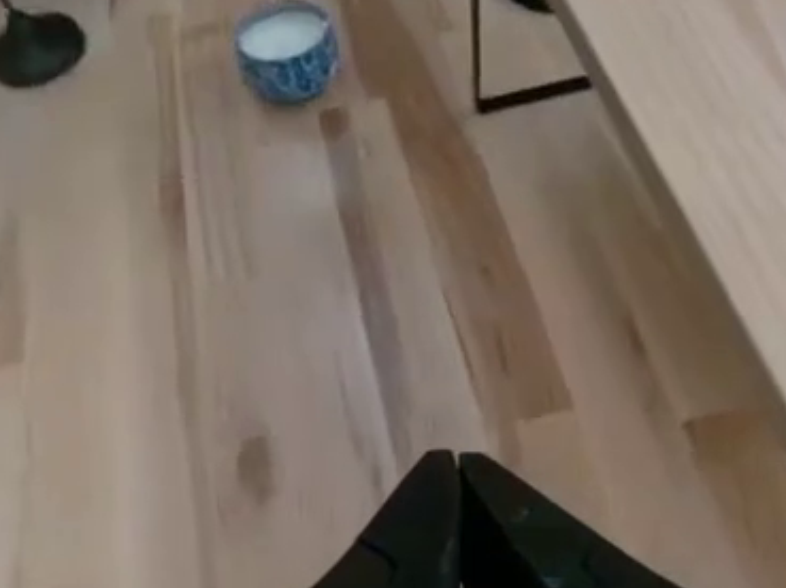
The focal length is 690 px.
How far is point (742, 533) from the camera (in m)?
0.293
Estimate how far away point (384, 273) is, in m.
0.372
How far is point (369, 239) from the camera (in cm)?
38.3
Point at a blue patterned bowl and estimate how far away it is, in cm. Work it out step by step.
Position in the image: (286, 35)
Endpoints: (239, 64), (334, 40)
Apparent span = sqrt((334 - 239)^2 + (64 - 40)^2) = 98 px
Real span: about 6.0 cm
Depth = focal length * real span / apparent span = 690 * 6.0 / 98 = 42.2 cm
